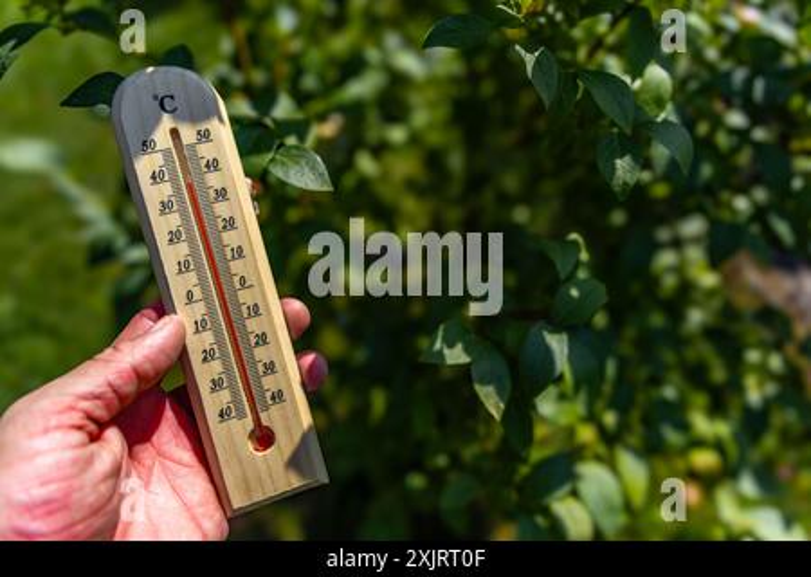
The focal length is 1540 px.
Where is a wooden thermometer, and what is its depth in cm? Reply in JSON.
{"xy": [217, 287], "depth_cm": 70.9}
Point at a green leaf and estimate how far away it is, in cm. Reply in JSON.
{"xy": [601, 496], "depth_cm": 84.0}
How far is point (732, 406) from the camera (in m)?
1.019
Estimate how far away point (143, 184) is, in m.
0.697
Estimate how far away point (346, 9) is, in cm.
107.8
